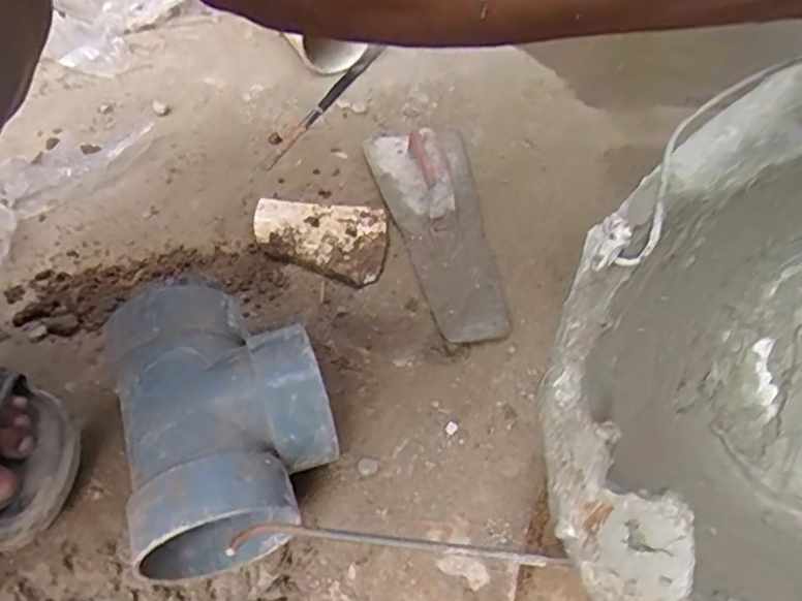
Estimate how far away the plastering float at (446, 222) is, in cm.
61.3
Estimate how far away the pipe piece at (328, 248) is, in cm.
59.7
